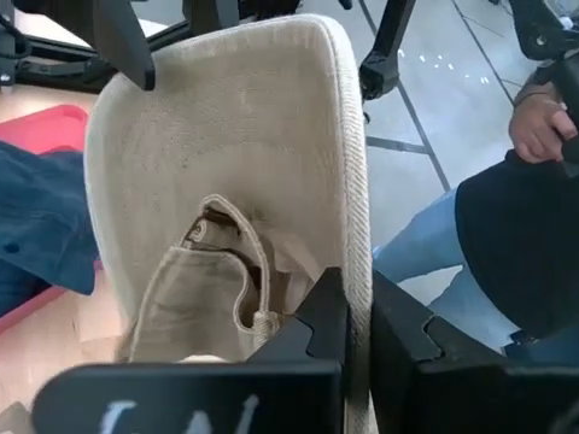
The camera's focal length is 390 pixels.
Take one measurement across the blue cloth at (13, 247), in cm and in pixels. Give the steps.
Real size: about 14.8 cm
Edge pixels: (13, 146), (13, 308)
Apparent size = 308 - 146 = 162 px
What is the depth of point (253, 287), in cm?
16.0
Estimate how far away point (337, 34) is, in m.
0.105
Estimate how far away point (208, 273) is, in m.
0.164
